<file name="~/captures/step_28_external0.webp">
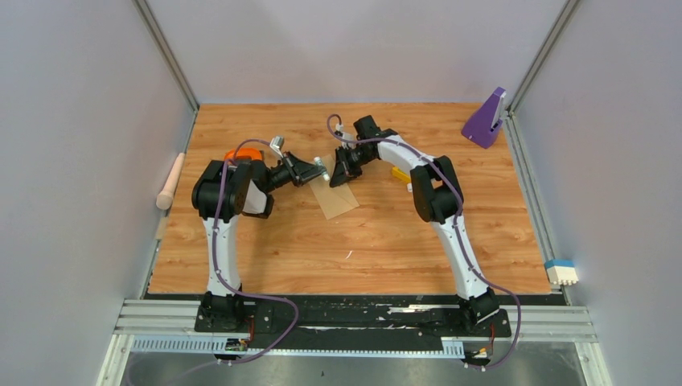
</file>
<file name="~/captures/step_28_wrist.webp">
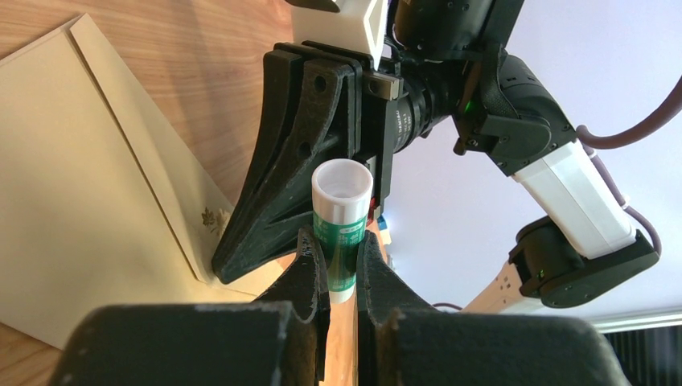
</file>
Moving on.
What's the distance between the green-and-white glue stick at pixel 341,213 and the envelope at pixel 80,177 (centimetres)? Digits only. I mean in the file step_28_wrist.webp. 10
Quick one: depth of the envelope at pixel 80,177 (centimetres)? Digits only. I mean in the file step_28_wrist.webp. 13
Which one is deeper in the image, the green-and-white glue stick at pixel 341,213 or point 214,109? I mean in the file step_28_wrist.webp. point 214,109
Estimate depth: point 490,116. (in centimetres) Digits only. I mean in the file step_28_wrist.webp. 23
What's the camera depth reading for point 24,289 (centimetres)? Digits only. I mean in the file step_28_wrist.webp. 10
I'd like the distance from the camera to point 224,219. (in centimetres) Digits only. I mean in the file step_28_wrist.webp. 21
